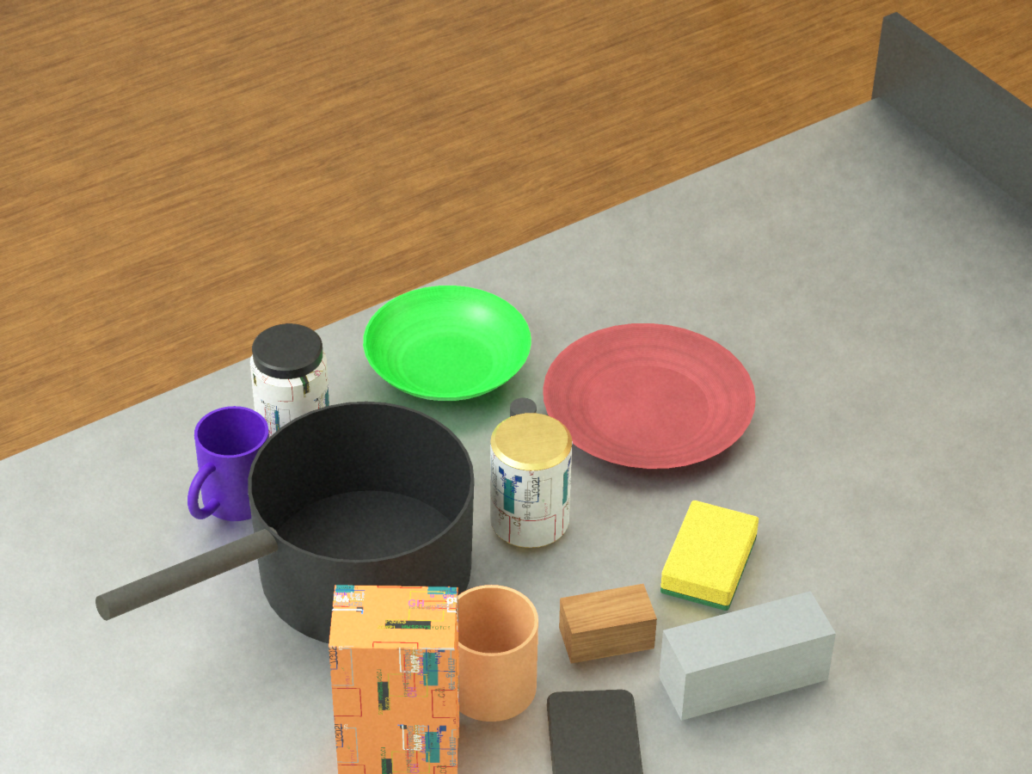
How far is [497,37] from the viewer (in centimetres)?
408.0

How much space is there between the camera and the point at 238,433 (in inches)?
81.86

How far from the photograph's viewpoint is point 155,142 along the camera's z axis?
3834mm

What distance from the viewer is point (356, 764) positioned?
183.6cm

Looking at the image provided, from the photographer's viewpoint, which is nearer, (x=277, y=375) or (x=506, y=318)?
(x=277, y=375)

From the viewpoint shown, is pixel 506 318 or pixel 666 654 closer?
pixel 666 654

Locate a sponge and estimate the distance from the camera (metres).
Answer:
[709, 555], 2.003 metres

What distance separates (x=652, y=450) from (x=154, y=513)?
1.575 feet

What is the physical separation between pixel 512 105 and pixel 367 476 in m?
1.941

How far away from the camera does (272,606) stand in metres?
1.986

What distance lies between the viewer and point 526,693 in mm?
1893

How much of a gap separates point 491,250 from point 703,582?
170.9 cm

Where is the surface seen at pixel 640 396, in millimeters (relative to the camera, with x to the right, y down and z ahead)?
(124, 10, 2191)

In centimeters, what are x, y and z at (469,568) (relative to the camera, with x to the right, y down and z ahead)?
(-4.2, 16.5, 200.3)

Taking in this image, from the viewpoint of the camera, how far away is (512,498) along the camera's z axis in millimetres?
2001

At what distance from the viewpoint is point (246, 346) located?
3449mm

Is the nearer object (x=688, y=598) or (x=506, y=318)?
(x=688, y=598)

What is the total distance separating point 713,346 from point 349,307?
4.528 ft

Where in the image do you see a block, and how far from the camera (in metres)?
(746, 655), 1.872 metres
